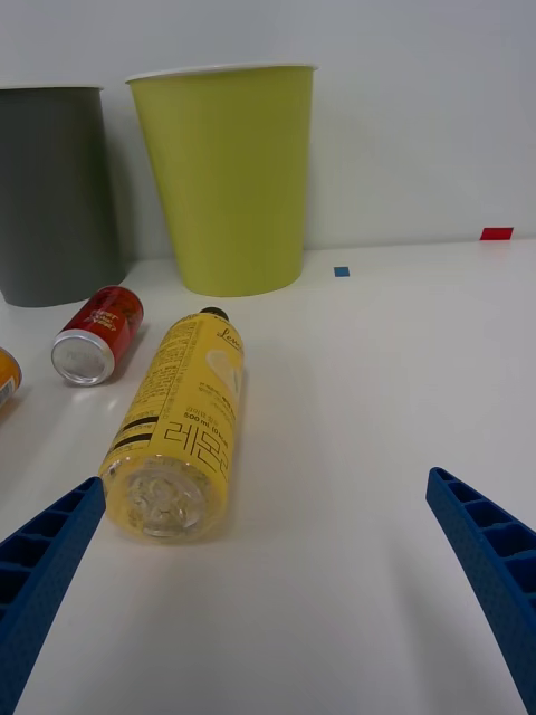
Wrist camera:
Query: What's the distance from my viewpoint to the yellow bottle? Tell me briefly.
Result: About 201mm from the camera.
Query: Looking at the red can, how wide is it? Tell me briefly.
Result: About 51mm.
Query: Can you estimate how wide the yellow bottle actually is? Tell me briefly.
Result: Best guess: 59mm.
Query: Depth reading at the red can? Tell me briefly.
Result: Looks like 350mm.
Query: Could you work out the distance between the red can at (94, 343) and the yellow bottle at (172, 460)? Answer in a sentence.
Result: I get 186mm.
